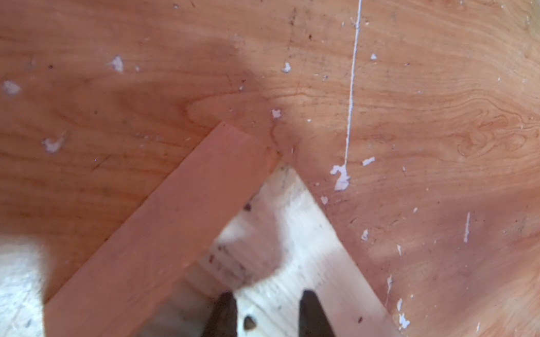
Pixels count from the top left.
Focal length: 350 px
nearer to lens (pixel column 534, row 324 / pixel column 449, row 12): pixel column 449, row 12
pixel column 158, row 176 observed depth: 0.119 meters
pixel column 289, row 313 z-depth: 0.115 meters
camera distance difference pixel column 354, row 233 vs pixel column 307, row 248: 0.088 meters
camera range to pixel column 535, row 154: 0.352 meters
